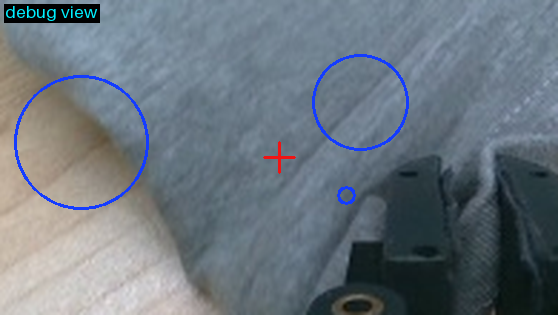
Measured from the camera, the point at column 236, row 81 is 4.3 inches away.
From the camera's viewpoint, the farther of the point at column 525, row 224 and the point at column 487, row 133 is the point at column 487, row 133.
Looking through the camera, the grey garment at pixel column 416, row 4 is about 4.7 inches away.
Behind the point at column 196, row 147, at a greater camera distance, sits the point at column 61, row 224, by 0.9 inches.
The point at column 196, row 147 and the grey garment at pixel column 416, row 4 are 2.0 inches apart.
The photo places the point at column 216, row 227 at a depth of 4.1 inches.
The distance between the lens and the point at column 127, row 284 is 4.8 inches.
